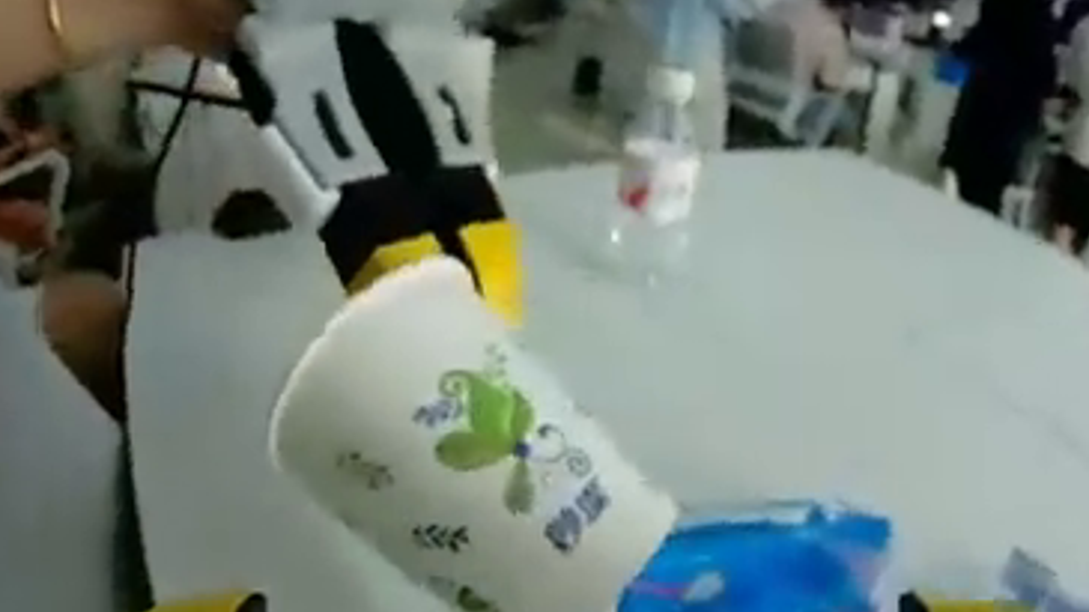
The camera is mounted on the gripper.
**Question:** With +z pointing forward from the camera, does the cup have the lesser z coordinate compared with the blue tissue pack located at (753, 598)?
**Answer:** Yes.

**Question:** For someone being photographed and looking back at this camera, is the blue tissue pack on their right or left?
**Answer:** Left.

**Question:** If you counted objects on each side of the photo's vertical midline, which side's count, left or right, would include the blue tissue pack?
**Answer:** Right.

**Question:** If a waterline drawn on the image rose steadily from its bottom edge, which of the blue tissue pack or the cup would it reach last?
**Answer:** The cup.

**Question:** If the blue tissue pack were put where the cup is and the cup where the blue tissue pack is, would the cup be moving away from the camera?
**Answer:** Yes.

